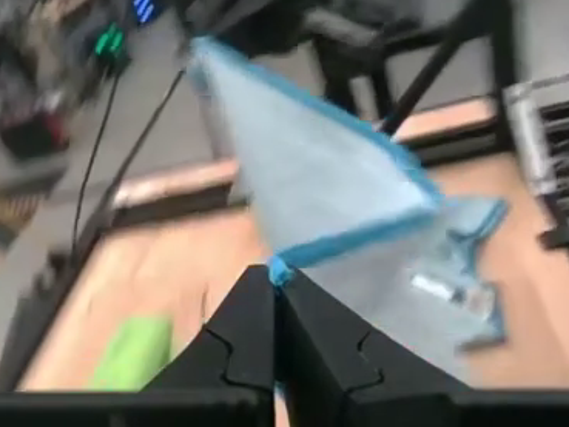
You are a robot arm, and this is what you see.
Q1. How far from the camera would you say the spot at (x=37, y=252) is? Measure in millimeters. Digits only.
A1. 2709

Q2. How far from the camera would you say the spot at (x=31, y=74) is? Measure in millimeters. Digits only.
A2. 4213

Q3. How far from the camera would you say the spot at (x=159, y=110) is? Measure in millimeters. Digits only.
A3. 3889

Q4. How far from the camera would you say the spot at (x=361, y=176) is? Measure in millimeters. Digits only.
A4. 189

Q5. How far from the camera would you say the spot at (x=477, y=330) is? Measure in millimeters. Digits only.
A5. 537

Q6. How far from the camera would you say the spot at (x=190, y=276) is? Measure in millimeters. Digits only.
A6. 769

